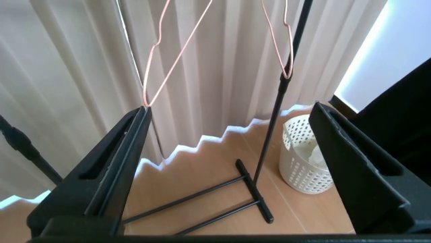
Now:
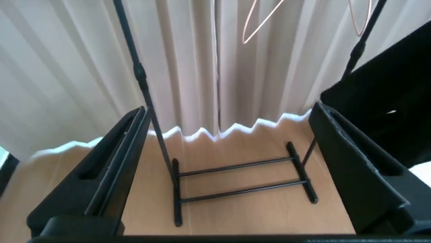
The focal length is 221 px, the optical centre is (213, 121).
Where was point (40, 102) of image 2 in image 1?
out of view
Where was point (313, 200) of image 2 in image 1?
[269, 220]
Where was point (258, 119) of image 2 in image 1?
[202, 137]
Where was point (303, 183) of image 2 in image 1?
[257, 203]
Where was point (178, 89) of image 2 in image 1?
[103, 126]
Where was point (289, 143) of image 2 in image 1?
[238, 160]
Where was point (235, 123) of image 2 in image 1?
[178, 145]
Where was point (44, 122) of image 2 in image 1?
out of view
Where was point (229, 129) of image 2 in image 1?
[173, 153]
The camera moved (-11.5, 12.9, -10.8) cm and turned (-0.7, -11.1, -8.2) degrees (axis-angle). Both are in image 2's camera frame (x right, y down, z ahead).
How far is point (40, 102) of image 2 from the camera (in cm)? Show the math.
In image 1: out of view, so can't triangulate
Depth by eye ~ 117.1 cm
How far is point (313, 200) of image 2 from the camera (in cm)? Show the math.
In image 1: (269, 220)
Lens distortion: small
Corrected for the turn = (269, 220) rotated by (0.7, 11.1, 8.2) degrees = (301, 234)
Shift in y = 234 - 200 = 34 px
Pixels from centre = 234 - 121 = 113 px
Depth = (focal length * move down - pixels from centre * move ahead) / shift = (221 * 12.9 - 113 * (-10.8)) / 34 = (2850.9 - (-1220.4)) / 34 = 4071.3 / 34 = 119.7 cm
